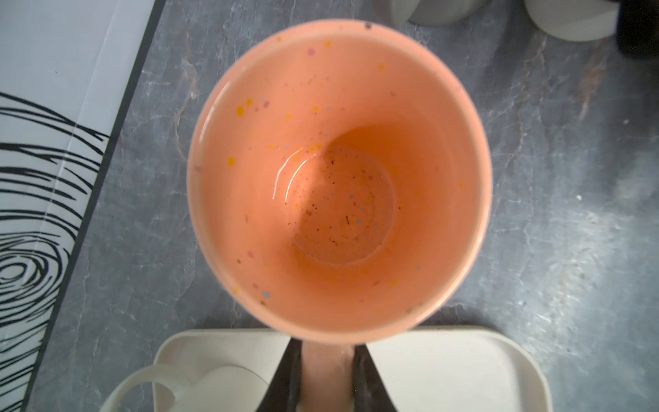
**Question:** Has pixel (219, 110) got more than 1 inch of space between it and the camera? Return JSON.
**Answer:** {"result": true}

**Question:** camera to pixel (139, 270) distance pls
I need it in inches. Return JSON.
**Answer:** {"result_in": 8.1}

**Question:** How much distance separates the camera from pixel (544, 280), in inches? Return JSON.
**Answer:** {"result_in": 5.5}

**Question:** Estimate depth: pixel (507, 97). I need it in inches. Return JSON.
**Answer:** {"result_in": 5.8}

